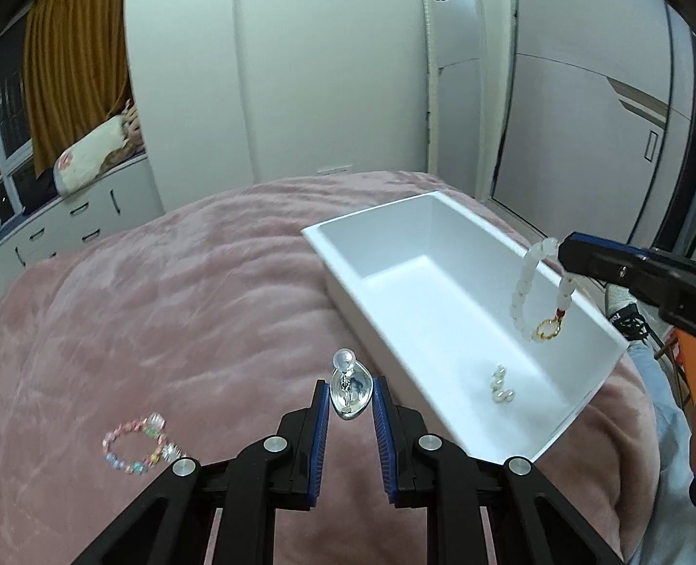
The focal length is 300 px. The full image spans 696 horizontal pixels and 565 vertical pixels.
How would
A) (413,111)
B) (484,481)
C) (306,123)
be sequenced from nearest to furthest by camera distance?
(484,481) < (306,123) < (413,111)

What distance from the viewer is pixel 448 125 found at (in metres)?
1.387

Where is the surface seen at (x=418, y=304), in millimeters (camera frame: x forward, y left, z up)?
(347, -84, -26)

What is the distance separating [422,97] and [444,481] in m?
1.497

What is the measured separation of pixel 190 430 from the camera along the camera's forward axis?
23.3 centimetres

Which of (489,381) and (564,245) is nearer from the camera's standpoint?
(564,245)

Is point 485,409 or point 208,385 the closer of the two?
point 485,409

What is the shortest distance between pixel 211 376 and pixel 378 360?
177 millimetres

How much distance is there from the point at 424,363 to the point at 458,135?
1.629 metres

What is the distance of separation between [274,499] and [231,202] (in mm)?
570

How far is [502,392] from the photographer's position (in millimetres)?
250

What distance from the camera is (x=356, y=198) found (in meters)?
0.523

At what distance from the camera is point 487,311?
0.325 metres

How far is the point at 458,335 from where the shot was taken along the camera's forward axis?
12.23 inches

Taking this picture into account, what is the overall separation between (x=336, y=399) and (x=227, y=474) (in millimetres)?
56

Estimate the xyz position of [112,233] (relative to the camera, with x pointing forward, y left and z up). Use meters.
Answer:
(1.170, 1.212, 0.291)

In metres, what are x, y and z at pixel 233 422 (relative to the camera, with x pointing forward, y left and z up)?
(0.242, 0.109, -0.130)

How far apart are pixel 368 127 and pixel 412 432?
1.362m

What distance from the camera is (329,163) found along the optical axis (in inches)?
50.02

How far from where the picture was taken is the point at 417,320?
33.0 centimetres

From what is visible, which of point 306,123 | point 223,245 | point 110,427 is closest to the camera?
point 110,427

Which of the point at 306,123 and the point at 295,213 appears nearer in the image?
the point at 295,213

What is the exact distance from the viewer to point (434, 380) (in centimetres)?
17.0
